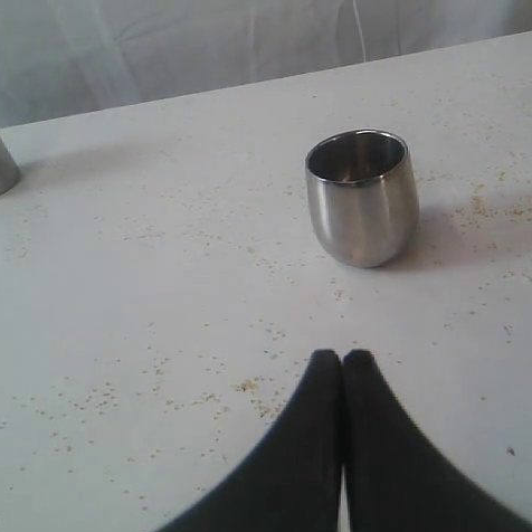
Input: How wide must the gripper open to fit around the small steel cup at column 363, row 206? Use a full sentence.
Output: For the small steel cup at column 363, row 206, the width is 6.9 centimetres.
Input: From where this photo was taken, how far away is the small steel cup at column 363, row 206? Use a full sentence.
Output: The small steel cup at column 363, row 206 sits 33.2 centimetres from the camera.
